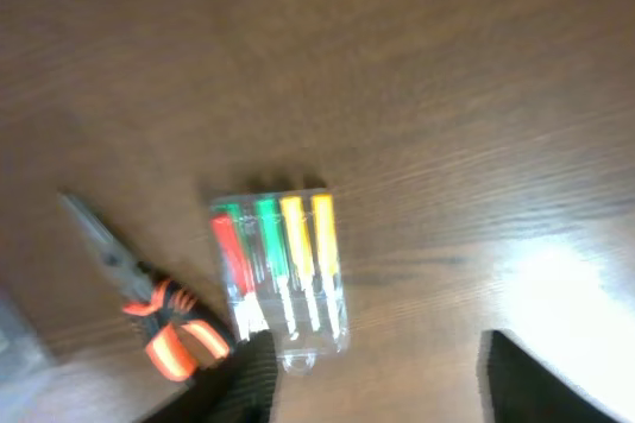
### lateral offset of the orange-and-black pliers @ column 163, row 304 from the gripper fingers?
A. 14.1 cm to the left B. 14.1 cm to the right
A.

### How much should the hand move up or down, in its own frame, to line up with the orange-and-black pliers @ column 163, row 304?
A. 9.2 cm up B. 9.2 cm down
B.

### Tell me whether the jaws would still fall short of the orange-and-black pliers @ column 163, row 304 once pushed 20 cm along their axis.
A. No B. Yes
A.

